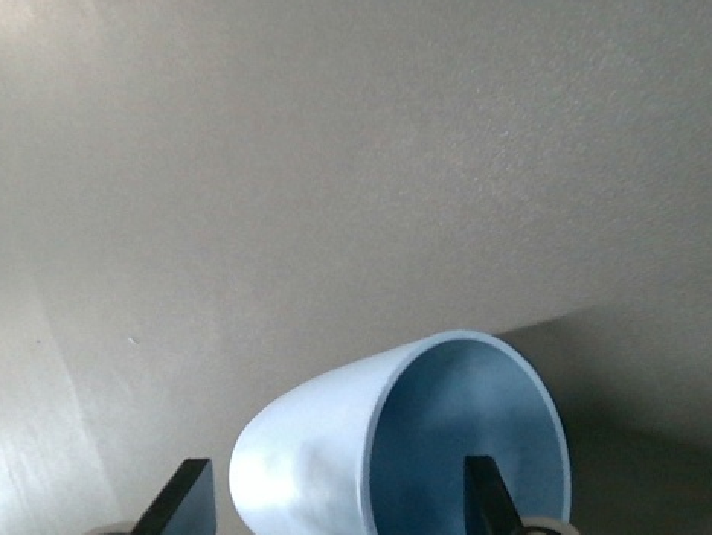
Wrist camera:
Q: For this image, determine the depth of the point at (703,14). Tell me briefly.
A: Looks like 13.6 centimeters.
Q: distance camera the point at (345,159)
Tell me briefly.
A: Looks like 22.5 centimeters.
Q: What is the depth value of the point at (284,211)? Tell me briefly.
A: Looks like 25.6 centimeters.
Q: How far away does the point at (90,69) sit from the point where this was shot? Tell me briefly.
A: 35.3 centimeters or so.
Q: What is the distance between the camera and the point at (686,153)? Tell me briefly.
A: Close to 14.3 centimeters.
Q: Please report the distance between the lens and the point at (276,137). Tell me briefly.
A: About 25.0 centimeters from the camera.
Q: What's the depth of the point at (635,191) in this frame? Tell me briefly.
A: The depth is 15.3 centimeters.
